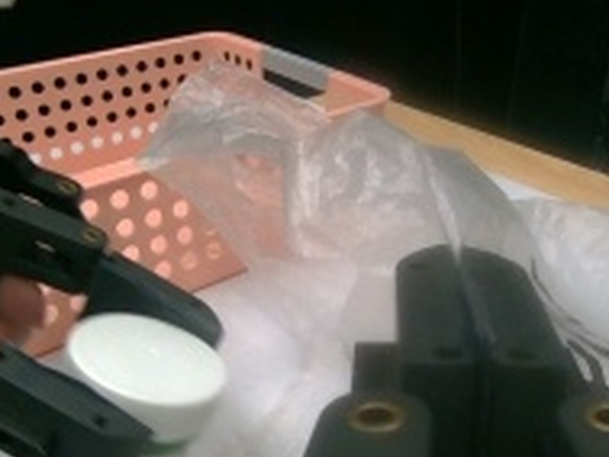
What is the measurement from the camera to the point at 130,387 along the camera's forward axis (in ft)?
0.559

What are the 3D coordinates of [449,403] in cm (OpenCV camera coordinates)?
(1.7, 2.0, 7.8)

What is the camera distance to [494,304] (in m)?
0.090

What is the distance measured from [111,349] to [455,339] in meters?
0.119

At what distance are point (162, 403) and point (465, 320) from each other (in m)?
0.102

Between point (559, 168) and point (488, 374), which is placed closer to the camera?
point (488, 374)

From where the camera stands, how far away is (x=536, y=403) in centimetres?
7.5

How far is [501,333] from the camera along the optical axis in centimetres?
8.2

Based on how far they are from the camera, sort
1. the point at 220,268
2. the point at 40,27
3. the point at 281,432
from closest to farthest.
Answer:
the point at 281,432
the point at 220,268
the point at 40,27

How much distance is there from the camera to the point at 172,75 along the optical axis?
561 mm

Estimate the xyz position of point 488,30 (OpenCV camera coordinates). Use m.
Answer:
(0.421, -0.450, 1.591)

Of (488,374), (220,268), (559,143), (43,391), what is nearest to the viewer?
(488,374)

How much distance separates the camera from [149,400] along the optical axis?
169 mm

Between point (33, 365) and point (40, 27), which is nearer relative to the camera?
point (33, 365)

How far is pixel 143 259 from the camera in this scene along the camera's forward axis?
36.6 cm

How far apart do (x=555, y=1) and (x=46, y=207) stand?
1.697 meters

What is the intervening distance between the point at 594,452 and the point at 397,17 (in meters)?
1.388

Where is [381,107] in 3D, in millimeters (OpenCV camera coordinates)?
(47, -71, 418)

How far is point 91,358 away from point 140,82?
40.4 centimetres

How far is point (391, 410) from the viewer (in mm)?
72

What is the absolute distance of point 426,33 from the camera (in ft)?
4.753

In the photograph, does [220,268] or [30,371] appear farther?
[220,268]

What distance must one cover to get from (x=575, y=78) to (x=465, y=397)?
73.29 inches
